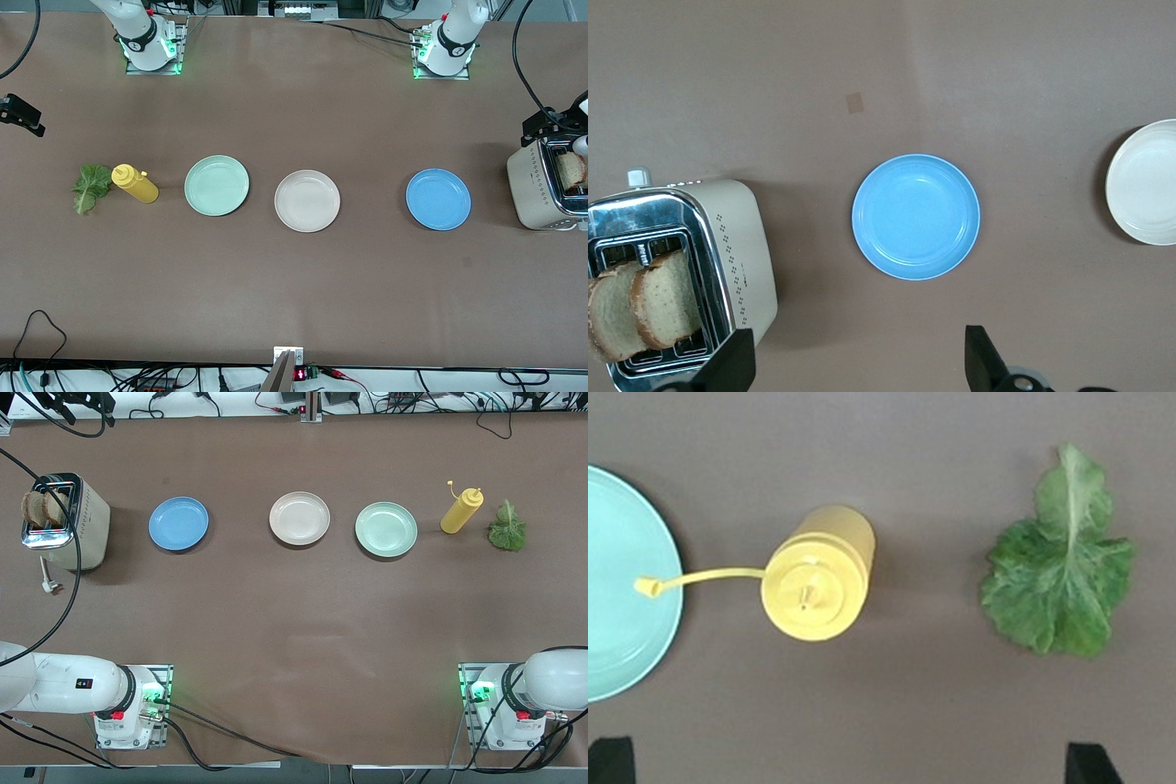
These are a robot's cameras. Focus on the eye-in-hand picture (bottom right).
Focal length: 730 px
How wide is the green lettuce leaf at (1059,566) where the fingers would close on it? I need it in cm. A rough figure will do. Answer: 11 cm
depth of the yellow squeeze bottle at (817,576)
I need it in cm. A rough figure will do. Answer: 43 cm
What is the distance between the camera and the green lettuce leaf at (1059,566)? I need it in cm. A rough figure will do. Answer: 58 cm
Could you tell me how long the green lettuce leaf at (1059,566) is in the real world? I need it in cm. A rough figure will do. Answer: 16 cm
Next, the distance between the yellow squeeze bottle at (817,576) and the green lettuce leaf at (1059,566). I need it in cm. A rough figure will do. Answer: 23 cm
